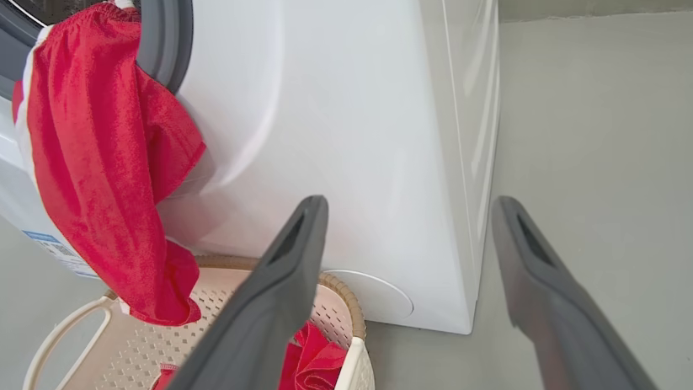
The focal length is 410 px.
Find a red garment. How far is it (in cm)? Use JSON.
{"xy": [106, 131], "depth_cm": 28.5}
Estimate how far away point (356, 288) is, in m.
0.40
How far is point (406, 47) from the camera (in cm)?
20.4
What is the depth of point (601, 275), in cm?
46.2
